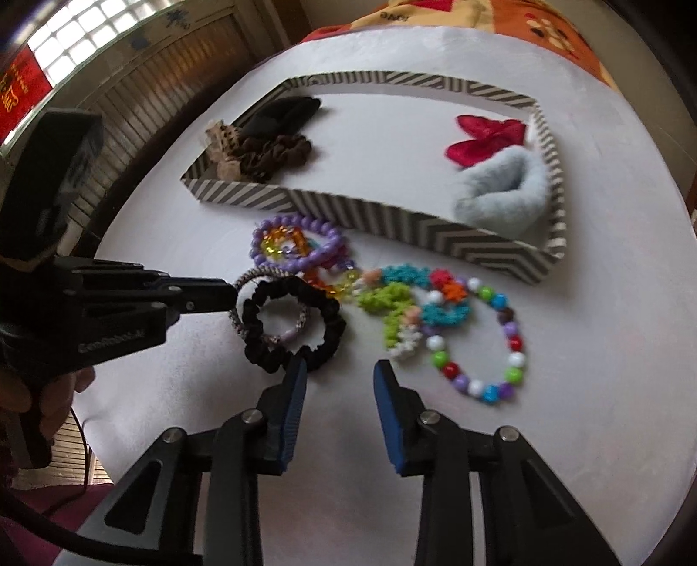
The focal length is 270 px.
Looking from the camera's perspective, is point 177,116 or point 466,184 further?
point 177,116

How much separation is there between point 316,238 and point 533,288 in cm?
15.3

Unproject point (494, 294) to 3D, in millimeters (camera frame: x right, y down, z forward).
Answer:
(92, -2, 137)

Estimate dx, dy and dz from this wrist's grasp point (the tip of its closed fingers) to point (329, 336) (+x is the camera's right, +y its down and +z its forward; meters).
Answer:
(-0.005, -0.014, 0.021)

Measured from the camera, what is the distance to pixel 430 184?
186mm

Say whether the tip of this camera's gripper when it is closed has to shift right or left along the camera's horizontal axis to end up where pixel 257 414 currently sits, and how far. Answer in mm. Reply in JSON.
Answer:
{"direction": "left", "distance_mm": 26}

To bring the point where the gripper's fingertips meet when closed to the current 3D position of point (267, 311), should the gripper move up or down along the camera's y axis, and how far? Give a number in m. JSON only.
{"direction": "up", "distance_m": 0.027}

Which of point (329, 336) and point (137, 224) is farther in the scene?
point (137, 224)

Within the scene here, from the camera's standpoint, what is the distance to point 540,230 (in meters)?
0.146

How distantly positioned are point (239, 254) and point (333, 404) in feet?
0.444

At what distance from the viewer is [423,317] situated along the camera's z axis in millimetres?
136

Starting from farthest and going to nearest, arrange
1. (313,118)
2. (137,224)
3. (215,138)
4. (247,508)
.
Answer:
(137,224) > (313,118) > (215,138) > (247,508)

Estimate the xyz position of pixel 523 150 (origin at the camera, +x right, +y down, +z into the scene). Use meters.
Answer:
(0.121, -0.095, 0.121)

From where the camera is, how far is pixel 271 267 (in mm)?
172

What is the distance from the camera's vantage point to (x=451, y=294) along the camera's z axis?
136 millimetres

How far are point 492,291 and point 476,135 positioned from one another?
16.4 cm

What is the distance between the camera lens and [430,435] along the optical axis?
0.067 m

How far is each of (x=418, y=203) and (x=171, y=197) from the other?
299mm

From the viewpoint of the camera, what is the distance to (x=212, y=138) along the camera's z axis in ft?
0.720

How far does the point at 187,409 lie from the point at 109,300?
0.111 metres

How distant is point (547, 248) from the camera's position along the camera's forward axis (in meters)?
0.125

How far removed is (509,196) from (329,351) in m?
0.136

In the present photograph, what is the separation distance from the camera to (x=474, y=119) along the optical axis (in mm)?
193

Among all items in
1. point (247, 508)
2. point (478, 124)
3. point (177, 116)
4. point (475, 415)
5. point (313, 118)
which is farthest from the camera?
point (177, 116)

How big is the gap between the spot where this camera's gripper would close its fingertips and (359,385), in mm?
23

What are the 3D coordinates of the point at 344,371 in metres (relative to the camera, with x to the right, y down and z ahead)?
(0.005, 0.042, 0.149)

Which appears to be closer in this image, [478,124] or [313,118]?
[478,124]
